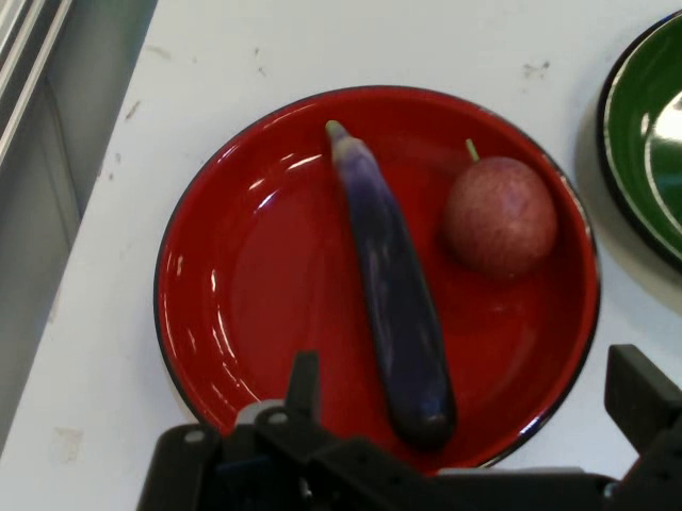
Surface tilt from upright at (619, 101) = 46°
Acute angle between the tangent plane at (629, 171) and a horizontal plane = 47°
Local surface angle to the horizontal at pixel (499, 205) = 14°
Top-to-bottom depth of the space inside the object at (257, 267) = 3.5 cm
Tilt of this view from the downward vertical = 26°
